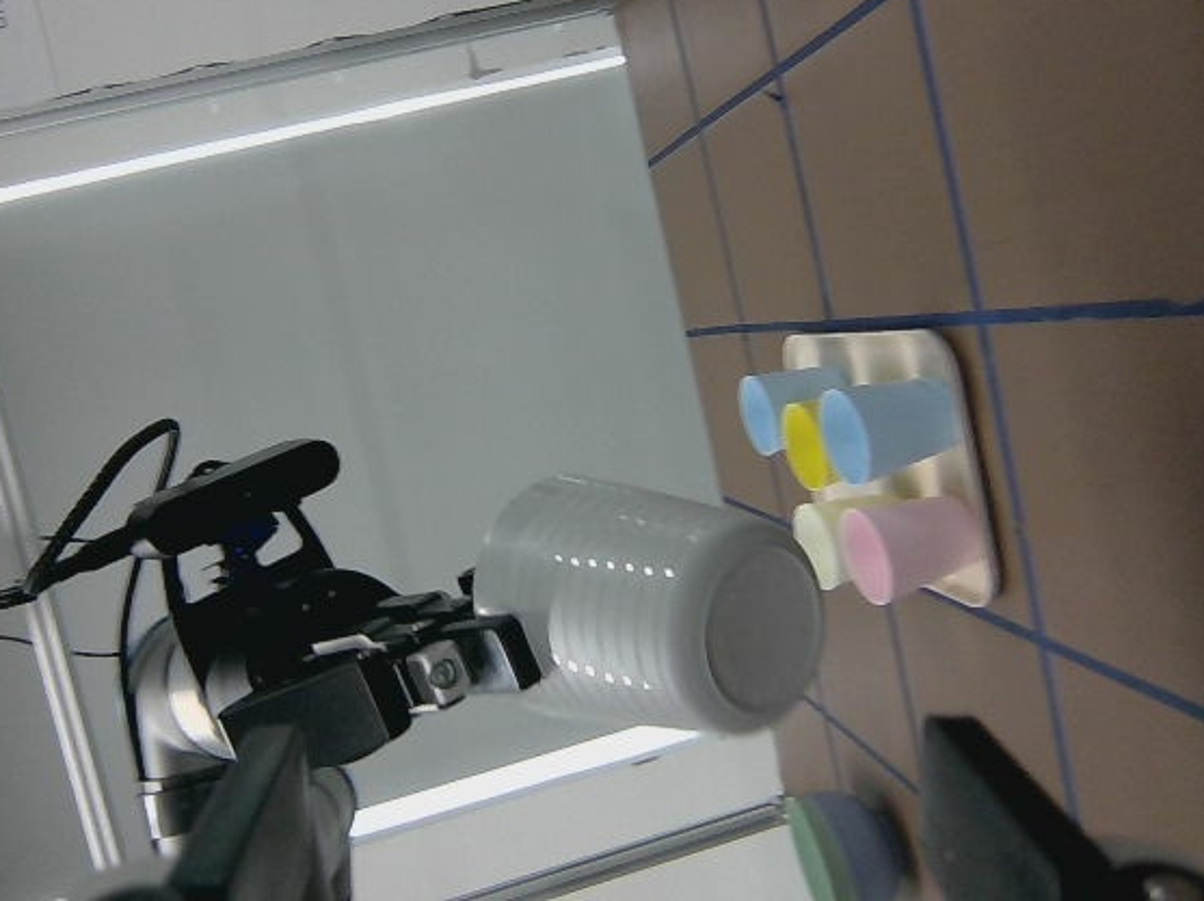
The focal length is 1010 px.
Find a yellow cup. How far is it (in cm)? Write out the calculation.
Position in the image: (809, 459)
Edge pixels: (795, 402), (818, 490)
Size in pixels = √((818 − 795)² + (490 − 402)²) = 91 px
Real size ≈ 7.7 cm
Distance = focal length × real size / size in pixels = 1010 × 7.7 / 91 = 85.5 cm
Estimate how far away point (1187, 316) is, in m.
0.520
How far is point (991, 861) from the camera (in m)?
0.122
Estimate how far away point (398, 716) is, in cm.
31.1
